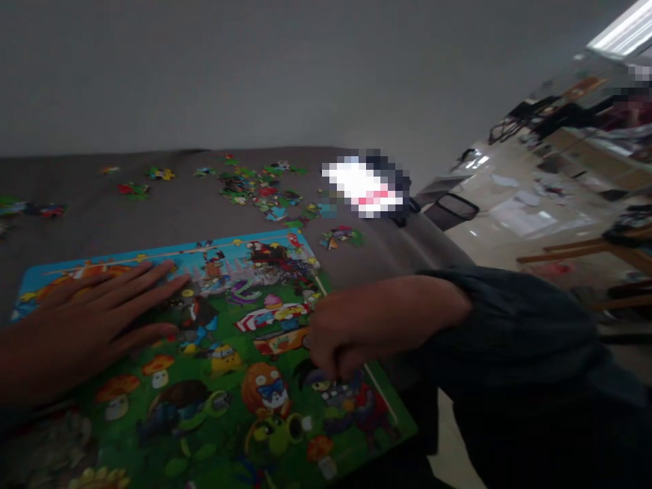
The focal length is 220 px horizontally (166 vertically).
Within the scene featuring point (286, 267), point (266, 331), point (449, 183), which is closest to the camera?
point (266, 331)

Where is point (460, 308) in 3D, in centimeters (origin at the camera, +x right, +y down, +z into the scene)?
(8.5, 5.5, 15.5)

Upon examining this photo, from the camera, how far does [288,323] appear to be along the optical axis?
0.738ft

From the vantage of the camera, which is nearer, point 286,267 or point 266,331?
point 266,331

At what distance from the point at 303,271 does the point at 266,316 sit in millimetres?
82

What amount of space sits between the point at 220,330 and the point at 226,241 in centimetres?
13.7

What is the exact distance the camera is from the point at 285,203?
33.7 cm

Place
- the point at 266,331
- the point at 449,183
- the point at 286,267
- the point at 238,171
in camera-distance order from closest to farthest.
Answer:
the point at 266,331 < the point at 286,267 < the point at 238,171 < the point at 449,183

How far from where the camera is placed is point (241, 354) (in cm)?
19.4

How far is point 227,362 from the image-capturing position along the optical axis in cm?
18.6

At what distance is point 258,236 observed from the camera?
0.939 feet

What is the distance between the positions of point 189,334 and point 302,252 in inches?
6.78

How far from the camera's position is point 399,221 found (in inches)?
14.92

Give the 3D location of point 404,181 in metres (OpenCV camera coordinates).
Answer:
(0.122, -0.134, 0.370)

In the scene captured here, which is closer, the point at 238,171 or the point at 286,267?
the point at 286,267

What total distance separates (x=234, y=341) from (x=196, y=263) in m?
0.12

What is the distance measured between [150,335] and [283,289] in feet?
0.43

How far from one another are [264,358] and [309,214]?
25.2cm

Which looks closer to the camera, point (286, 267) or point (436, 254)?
point (286, 267)

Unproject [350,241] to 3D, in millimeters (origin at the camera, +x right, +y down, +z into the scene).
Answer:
(34, -5, 331)

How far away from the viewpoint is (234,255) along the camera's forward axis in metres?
0.26

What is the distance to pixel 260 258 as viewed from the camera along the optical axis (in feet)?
0.87

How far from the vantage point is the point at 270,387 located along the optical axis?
0.604ft
